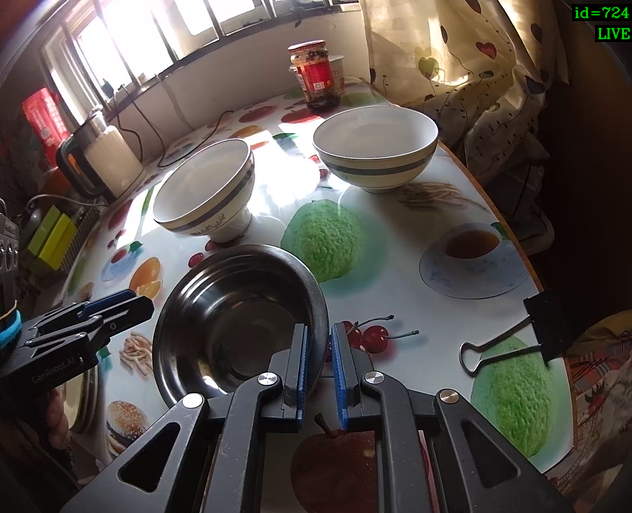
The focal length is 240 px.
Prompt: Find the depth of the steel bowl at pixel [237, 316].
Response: Roughly 174 millimetres.

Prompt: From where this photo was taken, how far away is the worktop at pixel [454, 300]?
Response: I'd estimate 148 millimetres.

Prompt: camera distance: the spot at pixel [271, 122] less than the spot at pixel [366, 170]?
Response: No.

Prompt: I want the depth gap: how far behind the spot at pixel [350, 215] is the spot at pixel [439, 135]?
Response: Around 190 millimetres, I think.

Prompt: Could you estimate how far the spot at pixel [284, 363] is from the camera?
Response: It's about 90 millimetres away.

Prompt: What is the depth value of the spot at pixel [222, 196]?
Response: The camera is 169 millimetres from the spot at pixel [222, 196].

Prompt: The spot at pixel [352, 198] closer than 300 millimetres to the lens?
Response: Yes.

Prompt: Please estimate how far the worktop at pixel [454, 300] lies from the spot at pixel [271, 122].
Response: It comes to 433 millimetres.

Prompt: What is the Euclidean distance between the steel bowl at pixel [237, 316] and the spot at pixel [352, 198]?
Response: They're about 149 millimetres apart.

